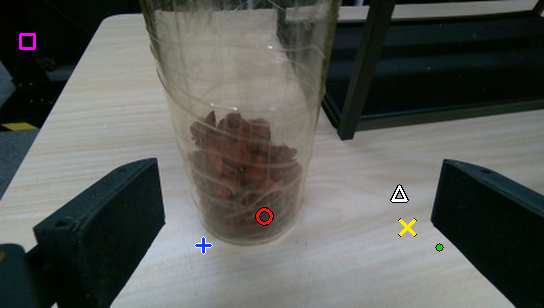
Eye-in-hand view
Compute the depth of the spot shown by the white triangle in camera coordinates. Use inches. The camera is 7.4 inches from the spot shown by the white triangle.
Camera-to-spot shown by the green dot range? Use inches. It's about 6.4 inches away.
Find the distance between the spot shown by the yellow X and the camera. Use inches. The depth is 6.7 inches.
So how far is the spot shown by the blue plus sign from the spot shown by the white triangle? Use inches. roughly 5.2 inches
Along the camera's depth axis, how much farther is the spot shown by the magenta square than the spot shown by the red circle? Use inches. Something like 49.6 inches.
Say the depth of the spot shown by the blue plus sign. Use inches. Maybe 6.3 inches.
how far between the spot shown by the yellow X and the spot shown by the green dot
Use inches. 0.8 inches or so.
